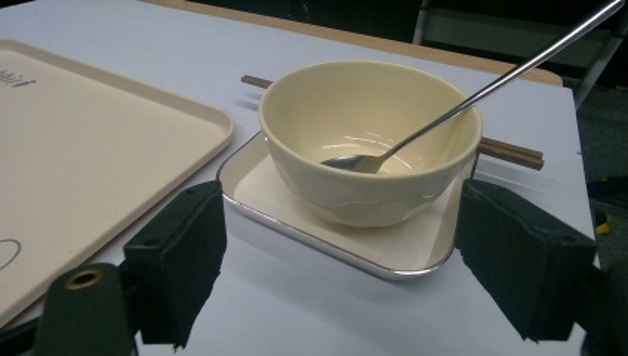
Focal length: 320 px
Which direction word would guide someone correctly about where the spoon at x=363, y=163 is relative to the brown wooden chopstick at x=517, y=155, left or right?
left
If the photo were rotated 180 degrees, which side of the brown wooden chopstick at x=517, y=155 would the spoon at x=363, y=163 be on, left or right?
right
